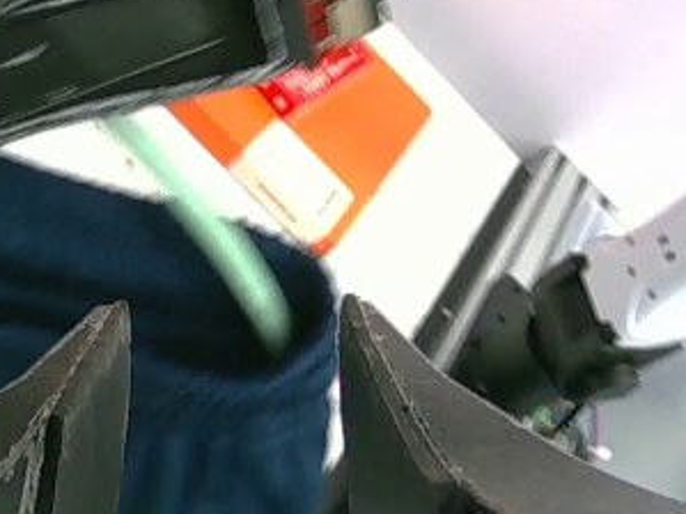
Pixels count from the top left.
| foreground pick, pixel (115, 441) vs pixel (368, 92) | pixel (115, 441) |
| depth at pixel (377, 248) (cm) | 68.7 |
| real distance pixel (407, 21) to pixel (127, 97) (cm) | 74.6 |
